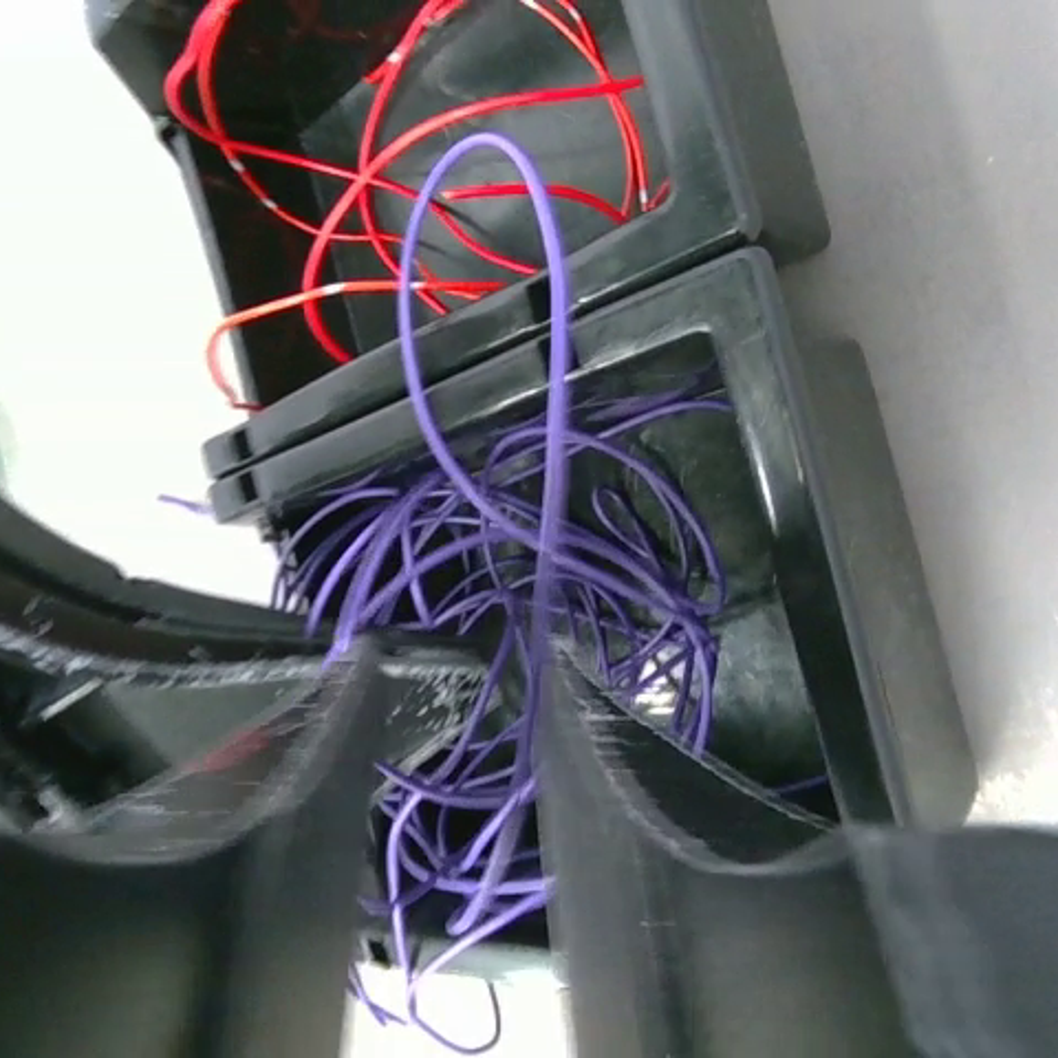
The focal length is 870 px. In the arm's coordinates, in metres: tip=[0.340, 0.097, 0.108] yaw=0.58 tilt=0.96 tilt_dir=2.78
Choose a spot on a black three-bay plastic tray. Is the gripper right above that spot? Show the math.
Black three-bay plastic tray: pixel (717, 120)
Spot straight below the gripper: (674, 583)
Gap right in the image ≈ 0.039 m
Gap up in the image ≈ 0.082 m
Image right, in the arm's axes = (cos(yaw), sin(yaw)) = (cos(0.58), sin(0.58)) = (0.836, 0.548)
Image up, in the arm's axes = (-sin(yaw), cos(yaw)) = (-0.548, 0.836)
Move = gap right × image right + gap up × image up = 0.039 × (0.836, 0.548) + 0.082 × (-0.548, 0.836) = (-0.012, 0.090) m
Target = tip + move = (0.340, 0.097) + (-0.012, 0.090) = (0.328, 0.187) m
Length of the move = √((-0.012)² + 0.090²) = 0.091 m
Lined up (within 0.02 m)? 0.091 ≥ 0.02, so no
